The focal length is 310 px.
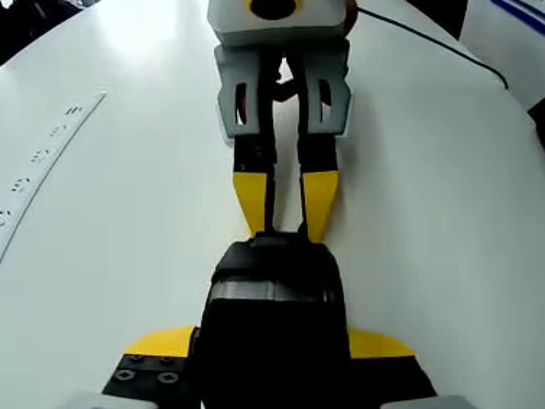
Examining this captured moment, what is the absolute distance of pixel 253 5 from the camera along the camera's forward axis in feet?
0.428

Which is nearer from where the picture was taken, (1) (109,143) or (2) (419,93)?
(1) (109,143)

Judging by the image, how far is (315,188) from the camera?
175 mm

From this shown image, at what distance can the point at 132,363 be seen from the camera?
0.079m

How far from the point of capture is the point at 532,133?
10.48 inches

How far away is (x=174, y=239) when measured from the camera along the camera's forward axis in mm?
196

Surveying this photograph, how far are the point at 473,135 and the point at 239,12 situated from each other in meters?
0.261

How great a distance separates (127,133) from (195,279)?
179 mm

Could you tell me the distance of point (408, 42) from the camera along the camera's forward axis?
42.5 cm

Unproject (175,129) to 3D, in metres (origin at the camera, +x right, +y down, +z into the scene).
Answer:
(-0.092, -0.070, 0.273)

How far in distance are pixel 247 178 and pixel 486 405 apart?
0.199m

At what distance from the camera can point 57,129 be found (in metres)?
0.292

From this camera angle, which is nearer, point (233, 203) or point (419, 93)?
point (233, 203)

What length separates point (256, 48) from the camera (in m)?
0.175

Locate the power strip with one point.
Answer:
(19,201)

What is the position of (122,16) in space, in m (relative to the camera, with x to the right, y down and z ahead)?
(-0.419, -0.506, 0.645)

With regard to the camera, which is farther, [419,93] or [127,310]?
[419,93]

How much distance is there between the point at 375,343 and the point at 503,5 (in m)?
2.435

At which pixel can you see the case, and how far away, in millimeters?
(272, 333), 78 millimeters
